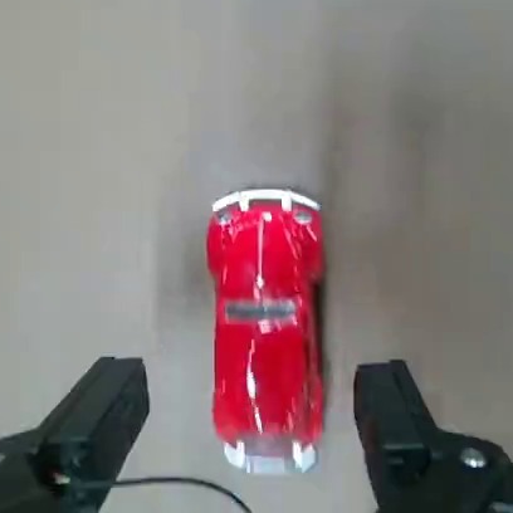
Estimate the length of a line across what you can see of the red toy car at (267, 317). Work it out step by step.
Physical size ≈ 12.0 cm
Opposite edges: (262, 187), (274, 472)
Apparent size = √((274 − 262)² + (472 − 187)²) = 285 px
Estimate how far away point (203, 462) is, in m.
0.219
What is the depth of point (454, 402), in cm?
20.8
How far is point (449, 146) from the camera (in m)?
0.198
